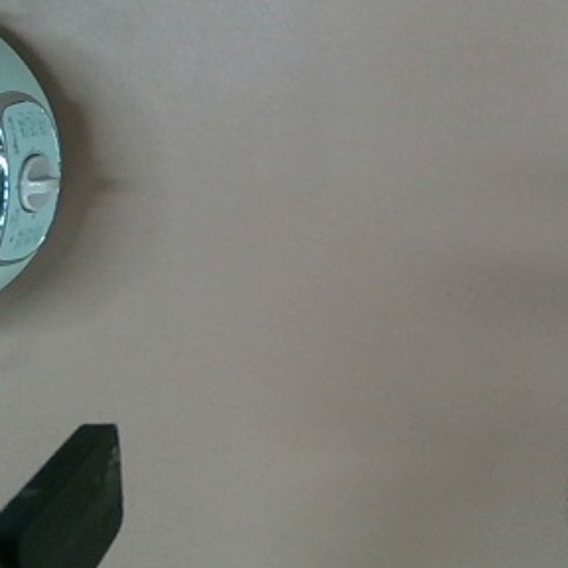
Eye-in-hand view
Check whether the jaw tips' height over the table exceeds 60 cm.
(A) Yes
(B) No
B

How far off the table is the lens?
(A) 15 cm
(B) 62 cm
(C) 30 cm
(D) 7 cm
B

